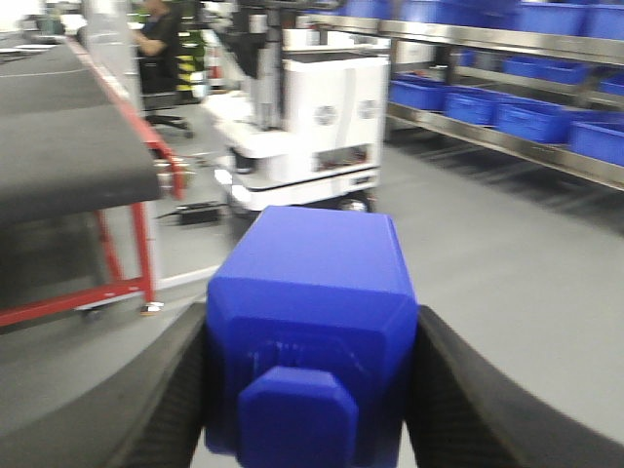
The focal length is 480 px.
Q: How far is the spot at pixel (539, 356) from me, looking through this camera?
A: Roughly 1.61 metres from the viewpoint.
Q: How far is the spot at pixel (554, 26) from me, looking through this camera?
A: Its depth is about 2.44 metres.
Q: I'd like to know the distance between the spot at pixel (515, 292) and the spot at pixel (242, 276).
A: Approximately 2.05 metres.
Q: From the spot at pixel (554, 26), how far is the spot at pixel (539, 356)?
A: Best guess: 1.71 metres.
